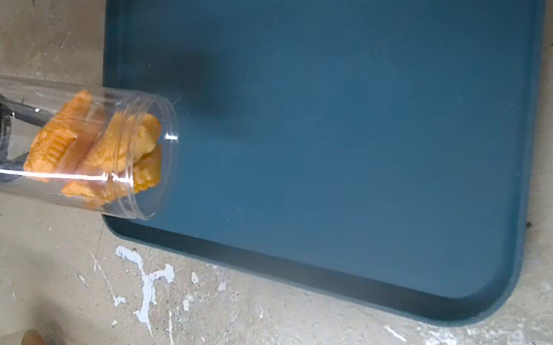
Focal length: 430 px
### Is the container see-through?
Yes, the container is clear.

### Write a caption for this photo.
A clear container of orange, ridged pieces is held over the edge of an empty blue tray.

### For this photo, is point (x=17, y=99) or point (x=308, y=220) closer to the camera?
Depth-wise, of point (x=17, y=99) and point (x=308, y=220), the nearer is point (x=17, y=99).

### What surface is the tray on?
A worn, pale surface with white marks

